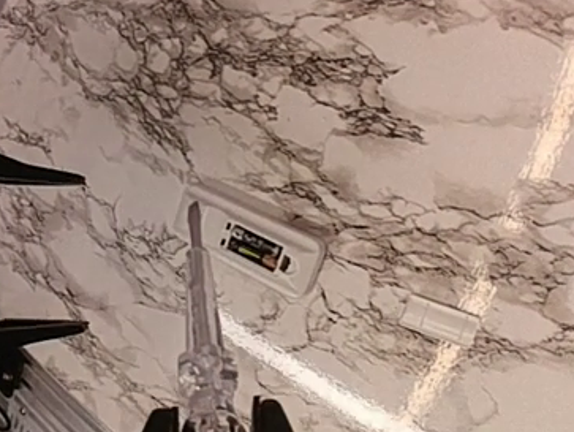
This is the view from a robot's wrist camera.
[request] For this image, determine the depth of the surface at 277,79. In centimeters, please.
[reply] 43.0
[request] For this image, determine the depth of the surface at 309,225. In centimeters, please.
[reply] 42.2
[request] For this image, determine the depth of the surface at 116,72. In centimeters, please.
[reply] 50.7
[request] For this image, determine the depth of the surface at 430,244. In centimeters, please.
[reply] 38.2
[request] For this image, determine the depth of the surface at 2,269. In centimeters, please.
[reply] 59.3
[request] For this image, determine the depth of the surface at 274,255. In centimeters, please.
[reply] 41.2
